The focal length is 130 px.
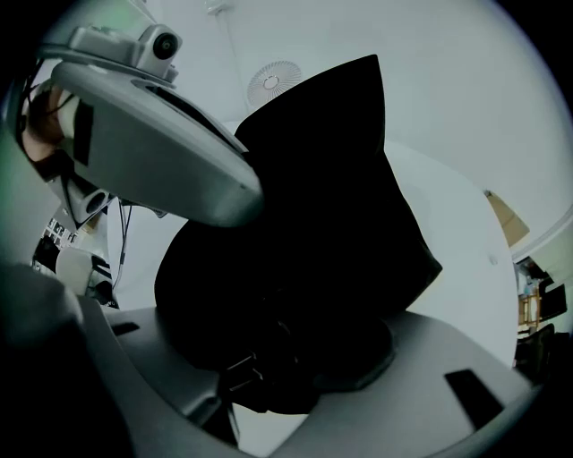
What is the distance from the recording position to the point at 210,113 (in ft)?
1.638

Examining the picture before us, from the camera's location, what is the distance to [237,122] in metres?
0.444

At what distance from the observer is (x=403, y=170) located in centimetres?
20.1

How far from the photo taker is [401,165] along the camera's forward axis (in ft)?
0.693

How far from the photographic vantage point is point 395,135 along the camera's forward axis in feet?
1.050

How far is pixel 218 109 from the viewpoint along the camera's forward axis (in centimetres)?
47.4
